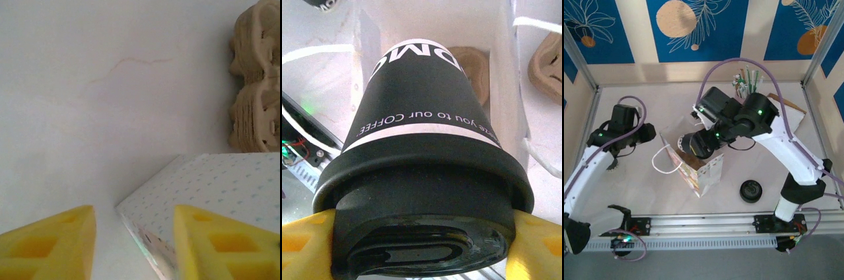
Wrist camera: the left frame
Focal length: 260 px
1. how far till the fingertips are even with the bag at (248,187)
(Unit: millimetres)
Approximately 70 millimetres.
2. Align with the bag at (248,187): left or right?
The bag at (248,187)? right.
